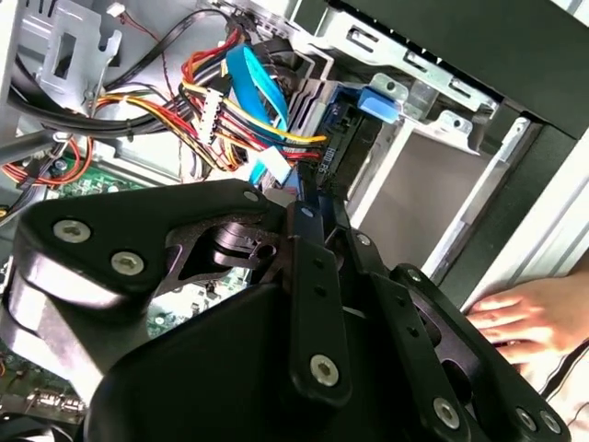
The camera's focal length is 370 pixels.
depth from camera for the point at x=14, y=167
Roughly 24.9 cm.
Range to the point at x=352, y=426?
Roughly 6.5 cm.
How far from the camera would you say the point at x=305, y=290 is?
Roughly 8.1 cm.
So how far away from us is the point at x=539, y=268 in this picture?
Roughly 40.4 cm.
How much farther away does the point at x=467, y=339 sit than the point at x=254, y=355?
Roughly 3.0 cm.
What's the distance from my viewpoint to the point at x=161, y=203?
Roughly 8.9 cm.
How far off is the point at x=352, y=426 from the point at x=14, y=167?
Roughly 28.4 cm.
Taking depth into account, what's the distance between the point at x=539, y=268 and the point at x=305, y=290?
Roughly 42.5 cm.
